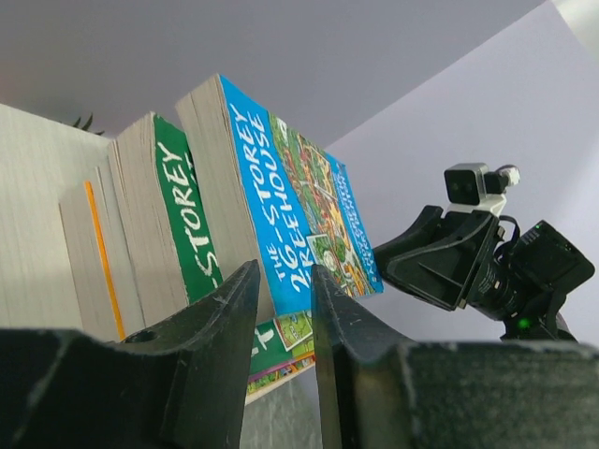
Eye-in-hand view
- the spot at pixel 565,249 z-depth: 36.2 centimetres.
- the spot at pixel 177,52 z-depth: 48.3 centimetres.
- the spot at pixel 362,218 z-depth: 89.1 centimetres.
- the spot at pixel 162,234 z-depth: 16.2 centimetres.
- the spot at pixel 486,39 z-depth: 77.2 centimetres.
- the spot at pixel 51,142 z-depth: 21.5 centimetres.
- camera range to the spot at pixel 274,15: 49.2 centimetres.
